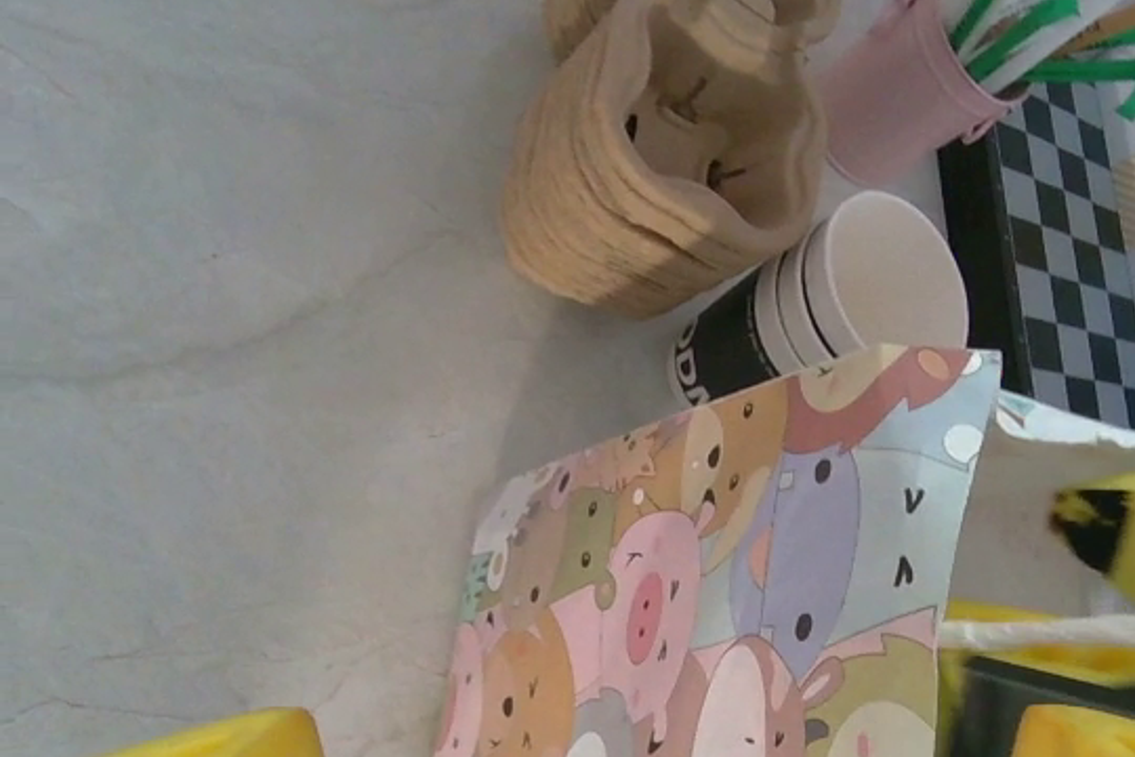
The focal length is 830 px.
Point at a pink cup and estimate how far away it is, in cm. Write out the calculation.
Position in the image: (904, 91)
Opposite edges: (861, 38), (936, 150)
Size in the image = √((936 - 861)² + (150 - 38)²) = 135 px
True size ≈ 8.7 cm
Depth = focal length × true size / size in the image = 830 × 8.7 / 135 = 53.5 cm
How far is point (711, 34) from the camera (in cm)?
34.1
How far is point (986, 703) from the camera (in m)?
0.14
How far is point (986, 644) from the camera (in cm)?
15.3
